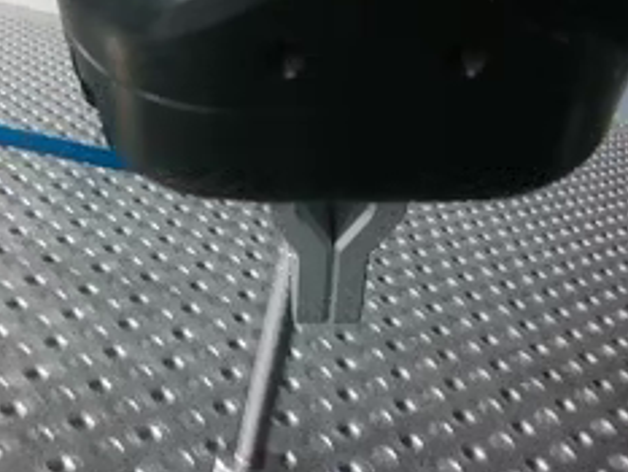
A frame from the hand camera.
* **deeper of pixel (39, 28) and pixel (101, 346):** pixel (39, 28)
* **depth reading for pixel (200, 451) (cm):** 23.1
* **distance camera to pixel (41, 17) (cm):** 75.9
